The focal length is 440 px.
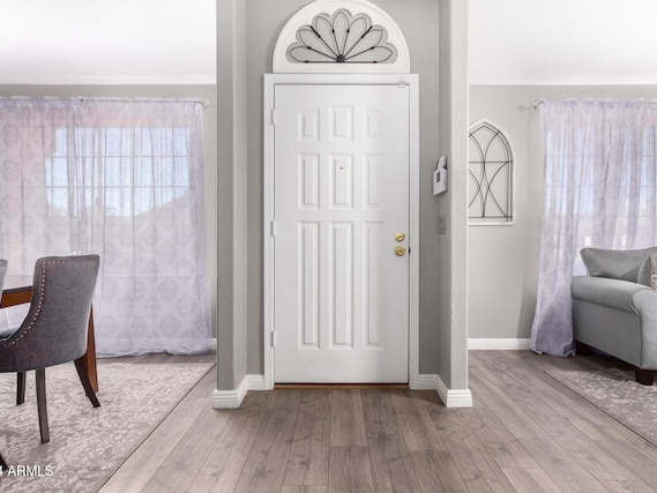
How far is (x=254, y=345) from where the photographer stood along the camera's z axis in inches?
117

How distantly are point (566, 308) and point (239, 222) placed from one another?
3088 mm

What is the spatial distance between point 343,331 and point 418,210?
3.18 ft

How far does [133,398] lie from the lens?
2.84 m

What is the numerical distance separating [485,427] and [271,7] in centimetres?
293

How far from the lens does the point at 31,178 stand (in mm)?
4149

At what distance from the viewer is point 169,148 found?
4.09m

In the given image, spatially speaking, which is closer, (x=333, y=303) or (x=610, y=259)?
(x=333, y=303)

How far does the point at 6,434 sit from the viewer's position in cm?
230

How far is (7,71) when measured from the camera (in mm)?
4078

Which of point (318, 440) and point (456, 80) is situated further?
point (456, 80)

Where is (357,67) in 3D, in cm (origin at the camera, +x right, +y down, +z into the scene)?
(20, -122, 297)

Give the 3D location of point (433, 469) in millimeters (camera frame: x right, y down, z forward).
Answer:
(451, 956, 1866)

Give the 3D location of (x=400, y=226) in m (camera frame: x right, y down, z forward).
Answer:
(0.49, -0.13, 2.96)

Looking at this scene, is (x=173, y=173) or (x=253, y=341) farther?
(x=173, y=173)

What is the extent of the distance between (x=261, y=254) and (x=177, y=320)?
160 cm

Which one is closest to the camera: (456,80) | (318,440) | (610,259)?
(318,440)

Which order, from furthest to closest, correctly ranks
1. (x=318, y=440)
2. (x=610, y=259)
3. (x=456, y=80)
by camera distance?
(x=610, y=259), (x=456, y=80), (x=318, y=440)

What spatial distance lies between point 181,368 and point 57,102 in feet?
8.96

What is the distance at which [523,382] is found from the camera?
3.10m

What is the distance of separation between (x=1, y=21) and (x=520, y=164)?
14.3ft

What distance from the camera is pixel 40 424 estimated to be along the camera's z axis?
2207 mm

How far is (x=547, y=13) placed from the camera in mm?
3038
